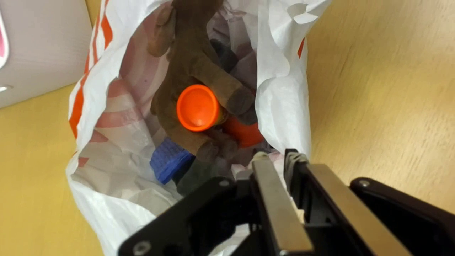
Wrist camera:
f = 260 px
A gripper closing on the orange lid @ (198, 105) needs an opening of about 46 millimeters.
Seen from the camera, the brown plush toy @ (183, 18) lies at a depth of 285 millimeters.
